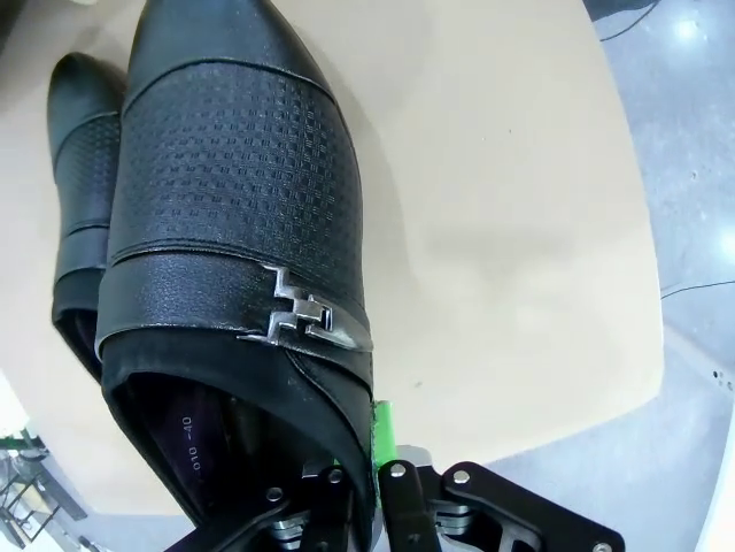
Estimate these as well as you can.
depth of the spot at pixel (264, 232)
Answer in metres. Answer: The camera is 0.105 m from the spot at pixel (264, 232).
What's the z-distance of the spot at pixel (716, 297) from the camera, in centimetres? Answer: 107.7 cm.
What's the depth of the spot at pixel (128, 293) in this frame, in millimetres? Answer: That's 92 mm.
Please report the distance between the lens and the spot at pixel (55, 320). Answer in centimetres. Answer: Approximately 16.7 cm.
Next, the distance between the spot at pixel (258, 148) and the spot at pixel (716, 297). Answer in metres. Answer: They're about 1.565 m apart.
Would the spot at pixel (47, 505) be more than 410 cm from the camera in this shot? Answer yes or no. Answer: No.
